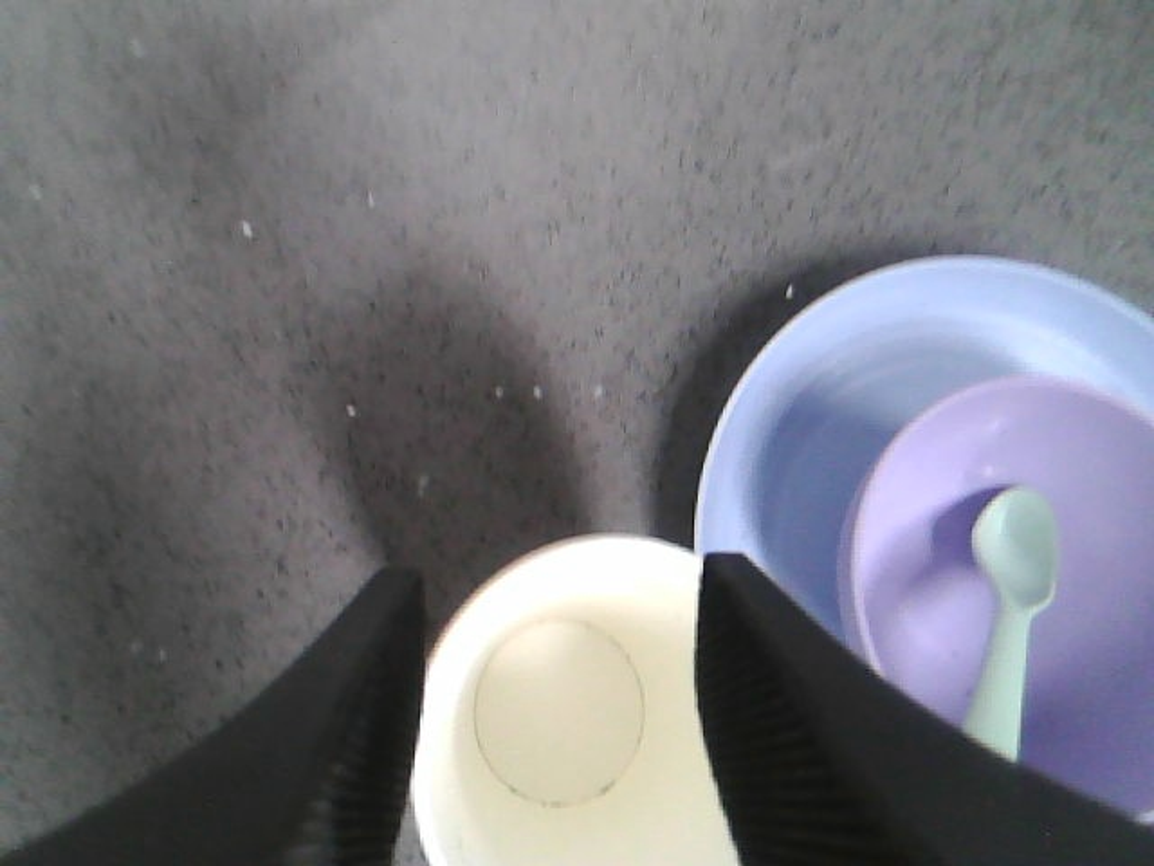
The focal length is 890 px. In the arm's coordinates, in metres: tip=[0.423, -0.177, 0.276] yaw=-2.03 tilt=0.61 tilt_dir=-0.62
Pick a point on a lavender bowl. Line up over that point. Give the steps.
Lavender bowl: at (1055, 437)
Going straight down, the gripper lands at: (508, 607)
Gap right in the picture: about 0.190 m
Gap up in the picture: about 0.058 m
Picture right, in the arm's axes = (cos(yaw), sin(yaw)) = (cos(-2.03), sin(-2.03)) = (-0.443, -0.896)
Picture up, in the arm's axes = (-sin(yaw), cos(yaw)) = (0.896, -0.443)
Move = gap right * picture right + gap up * picture up = 0.190 * (-0.443, -0.896) + 0.058 * (0.896, -0.443) = (-0.032, -0.196) m
New position = tip + move = (0.423, -0.177) + (-0.032, -0.196) = (0.391, -0.373) m
Length of the move = sqrt((-0.032)^2 + (-0.196)^2) = 0.199 m
Already lined up (within 0.02 m)? 0.199 >= 0.02, so no
